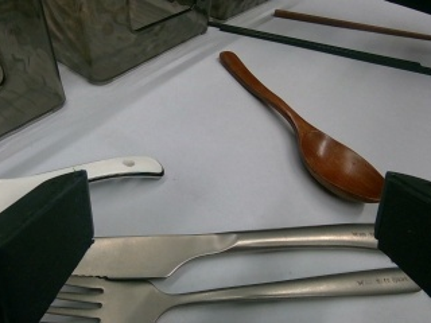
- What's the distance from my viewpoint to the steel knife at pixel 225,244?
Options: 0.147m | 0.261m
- 0.147m
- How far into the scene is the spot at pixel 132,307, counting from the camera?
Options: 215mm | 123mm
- 123mm
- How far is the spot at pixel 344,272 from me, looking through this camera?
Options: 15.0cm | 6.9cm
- 15.0cm
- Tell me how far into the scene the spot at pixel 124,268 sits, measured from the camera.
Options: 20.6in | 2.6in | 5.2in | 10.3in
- 5.2in
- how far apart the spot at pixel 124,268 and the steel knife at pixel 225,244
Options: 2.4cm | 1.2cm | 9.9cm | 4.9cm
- 4.9cm
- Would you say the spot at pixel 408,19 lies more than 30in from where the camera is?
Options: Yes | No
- No
